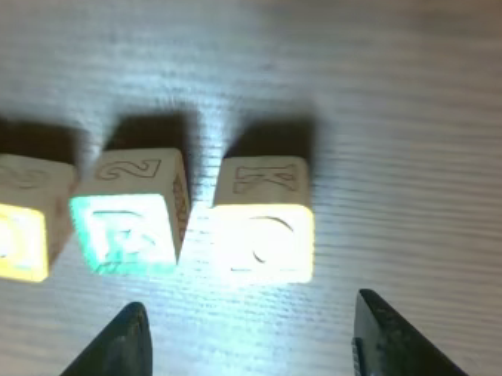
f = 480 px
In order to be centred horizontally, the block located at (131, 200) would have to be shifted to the right.
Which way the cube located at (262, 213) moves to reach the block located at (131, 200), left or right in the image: left.
